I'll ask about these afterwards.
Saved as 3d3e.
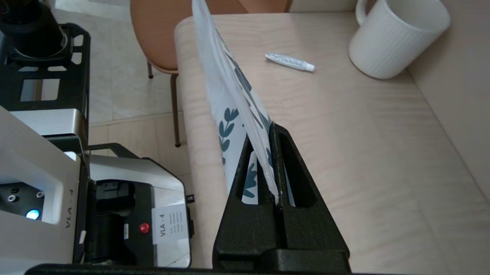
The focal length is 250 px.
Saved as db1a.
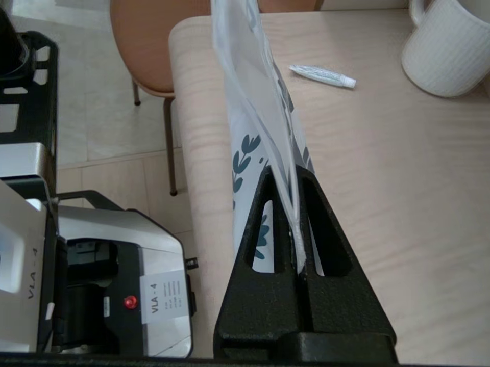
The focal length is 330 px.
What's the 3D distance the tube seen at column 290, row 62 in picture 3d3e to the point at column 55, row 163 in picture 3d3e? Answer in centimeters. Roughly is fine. 37
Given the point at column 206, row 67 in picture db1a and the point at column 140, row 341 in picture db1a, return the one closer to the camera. point at column 206, row 67 in picture db1a
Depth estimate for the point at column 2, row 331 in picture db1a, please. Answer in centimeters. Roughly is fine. 32
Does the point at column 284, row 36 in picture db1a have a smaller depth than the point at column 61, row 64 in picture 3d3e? Yes
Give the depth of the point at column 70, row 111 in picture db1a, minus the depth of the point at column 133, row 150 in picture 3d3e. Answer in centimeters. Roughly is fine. 19
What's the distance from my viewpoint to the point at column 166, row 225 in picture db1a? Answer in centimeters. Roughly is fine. 109
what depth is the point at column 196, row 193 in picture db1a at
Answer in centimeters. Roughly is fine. 31
